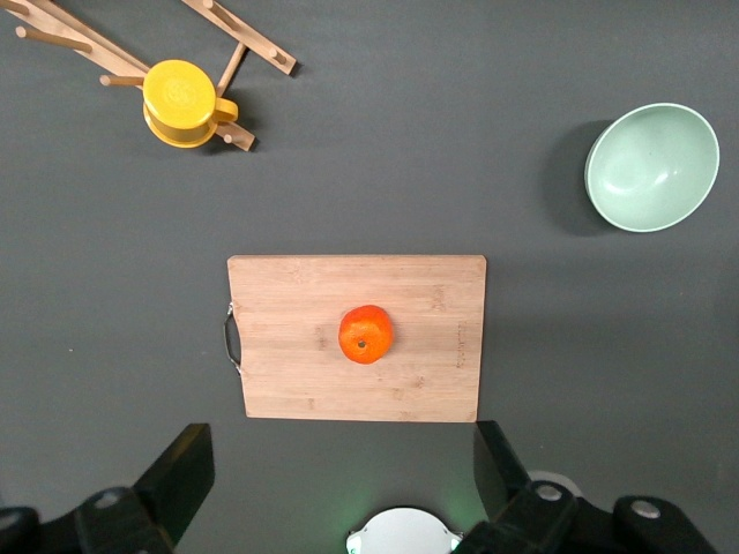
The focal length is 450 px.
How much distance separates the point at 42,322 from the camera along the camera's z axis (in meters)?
0.634

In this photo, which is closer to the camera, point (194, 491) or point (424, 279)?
point (194, 491)

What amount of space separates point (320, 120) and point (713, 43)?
17.39 inches

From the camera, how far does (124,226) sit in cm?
58.7

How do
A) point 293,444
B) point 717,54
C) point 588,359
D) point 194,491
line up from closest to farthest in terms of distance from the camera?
point 194,491, point 717,54, point 588,359, point 293,444

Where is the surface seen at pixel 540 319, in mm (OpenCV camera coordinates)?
(221, 49, 587)

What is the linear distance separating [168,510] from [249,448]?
1.973ft

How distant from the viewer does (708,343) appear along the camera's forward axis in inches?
22.96

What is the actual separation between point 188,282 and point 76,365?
0.227m

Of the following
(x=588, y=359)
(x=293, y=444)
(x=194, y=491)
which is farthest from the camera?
(x=293, y=444)

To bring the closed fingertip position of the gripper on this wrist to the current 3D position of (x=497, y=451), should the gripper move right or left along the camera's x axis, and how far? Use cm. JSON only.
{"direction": "right", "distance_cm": 4.5}

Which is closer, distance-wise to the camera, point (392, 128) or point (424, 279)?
point (392, 128)

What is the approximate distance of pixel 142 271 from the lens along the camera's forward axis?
603mm

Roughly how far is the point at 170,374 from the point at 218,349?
3.45 inches

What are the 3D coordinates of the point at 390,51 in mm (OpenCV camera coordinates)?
(20, -263, 508)

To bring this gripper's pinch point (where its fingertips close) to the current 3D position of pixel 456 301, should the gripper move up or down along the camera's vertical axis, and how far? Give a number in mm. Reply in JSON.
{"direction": "up", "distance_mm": 37}

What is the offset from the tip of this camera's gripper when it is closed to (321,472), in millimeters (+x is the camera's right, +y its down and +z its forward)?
(-68, 227, 513)

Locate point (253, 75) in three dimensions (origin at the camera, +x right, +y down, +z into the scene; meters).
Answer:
(-0.141, -0.243, 0.524)

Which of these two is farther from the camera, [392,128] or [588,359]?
[588,359]

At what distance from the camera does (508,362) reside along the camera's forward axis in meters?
0.608

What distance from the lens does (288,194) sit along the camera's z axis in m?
0.562

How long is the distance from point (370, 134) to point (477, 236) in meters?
0.182

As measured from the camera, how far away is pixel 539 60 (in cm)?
50.1

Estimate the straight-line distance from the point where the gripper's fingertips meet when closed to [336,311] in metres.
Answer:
0.429

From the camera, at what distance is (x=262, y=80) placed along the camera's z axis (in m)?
0.525

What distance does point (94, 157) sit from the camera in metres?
0.563

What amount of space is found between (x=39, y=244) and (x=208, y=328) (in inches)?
9.91
